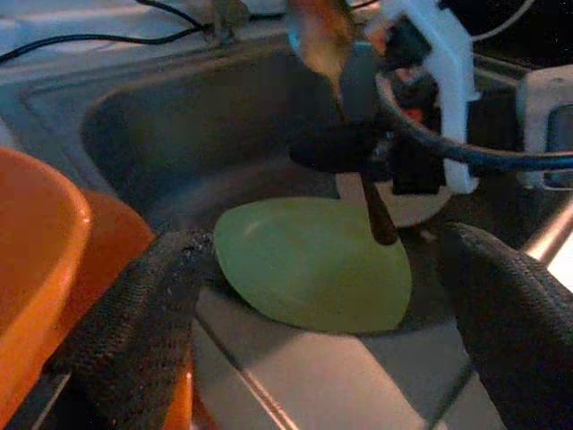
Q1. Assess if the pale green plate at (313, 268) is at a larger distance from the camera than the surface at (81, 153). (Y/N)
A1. Y.

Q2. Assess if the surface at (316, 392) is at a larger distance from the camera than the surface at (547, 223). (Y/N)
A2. N.

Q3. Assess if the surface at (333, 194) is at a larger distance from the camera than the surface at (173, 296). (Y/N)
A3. Y.

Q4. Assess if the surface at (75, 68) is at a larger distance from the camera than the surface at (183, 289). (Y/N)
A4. Y.

